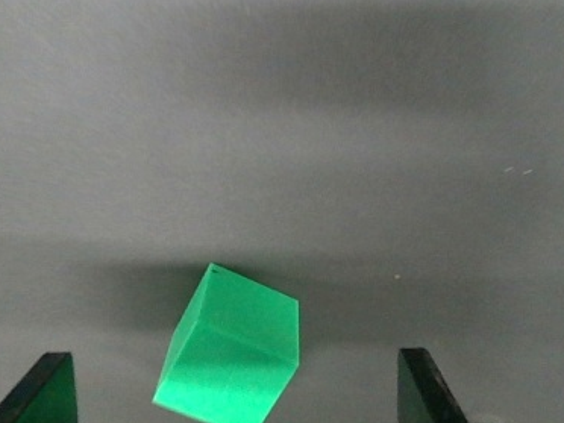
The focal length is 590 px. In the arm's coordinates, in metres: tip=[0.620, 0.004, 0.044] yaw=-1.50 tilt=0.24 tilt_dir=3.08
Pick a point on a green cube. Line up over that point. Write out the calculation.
Green cube: pixel (232, 354)
Going straight down, the gripper lands at: (242, 369)
Gap right in the image ≈ -0.003 m
Gap up in the image ≈ 0.005 m
Image right, in the arm's axes = (cos(yaw), sin(yaw)) = (cos(-1.50), sin(-1.50)) = (0.071, -0.997)
Image up, in the arm's axes = (-sin(yaw), cos(yaw)) = (0.997, 0.071)
Move = gap right · image right + gap up · image up = -0.003 · (0.071, -0.997) + 0.005 · (0.997, 0.071) = (0.005, 0.003) m
Goal = tip + move = (0.620, 0.004) + (0.005, 0.003) = (0.625, 0.007) m
Distance to move = √(0.005² + 0.003²) = 0.006 m
Lined up before moving (within 0.02 m)? 0.006 < 0.02, so yes
